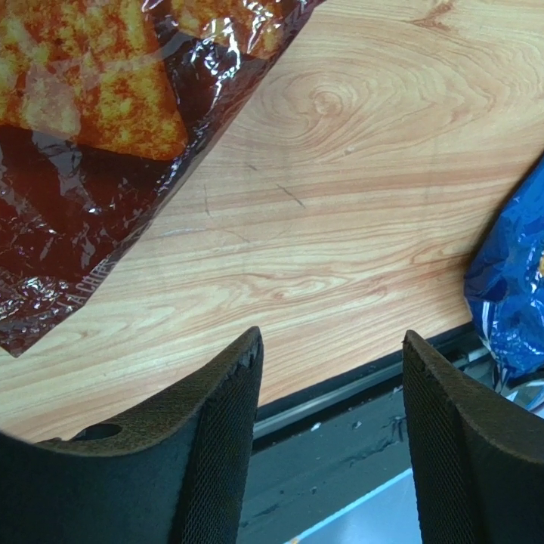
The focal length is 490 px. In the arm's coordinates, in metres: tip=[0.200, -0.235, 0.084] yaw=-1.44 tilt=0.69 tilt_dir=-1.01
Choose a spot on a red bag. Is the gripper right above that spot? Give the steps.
Red bag: at (40, 110)
Where the gripper would land: (218, 234)
Gap right in the picture ≈ -0.053 m
Gap up in the picture ≈ 0.070 m
Picture right, in the arm's axes = (cos(yaw), sin(yaw)) = (cos(-1.44), sin(-1.44)) = (0.130, -0.991)
Picture up, in the arm's axes = (-sin(yaw), cos(yaw)) = (0.991, 0.130)
Move = gap right × picture right + gap up × picture up = -0.053 × (0.130, -0.991) + 0.070 × (0.991, 0.130) = (0.062, 0.062) m
New position = tip + move = (0.200, -0.235) + (0.062, 0.062) = (0.262, -0.173) m
Distance to move = √(0.062² + 0.062²) = 0.088 m
Lined up (within 0.02 m)? 0.088 ≥ 0.02, so no
